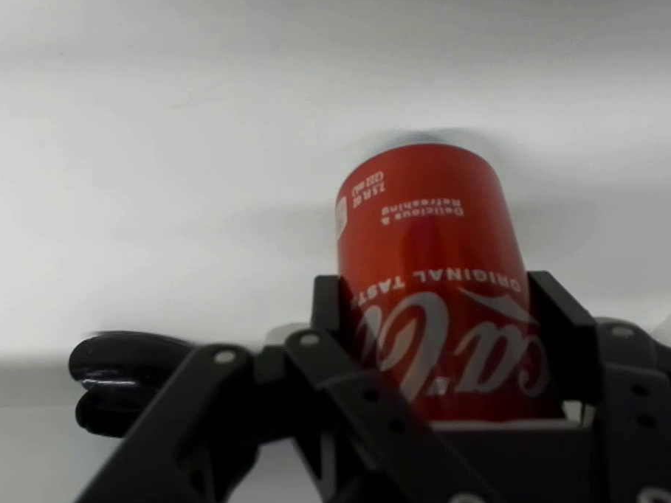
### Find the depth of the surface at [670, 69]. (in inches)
Around 6.6 inches

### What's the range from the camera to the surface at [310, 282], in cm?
Around 26.3 centimeters

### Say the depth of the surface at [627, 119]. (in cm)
Around 18.3 centimeters

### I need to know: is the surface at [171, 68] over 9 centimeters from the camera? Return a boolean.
True

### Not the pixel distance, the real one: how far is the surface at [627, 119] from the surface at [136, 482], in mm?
Around 182 millimeters

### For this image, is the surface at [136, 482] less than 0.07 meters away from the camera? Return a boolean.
False

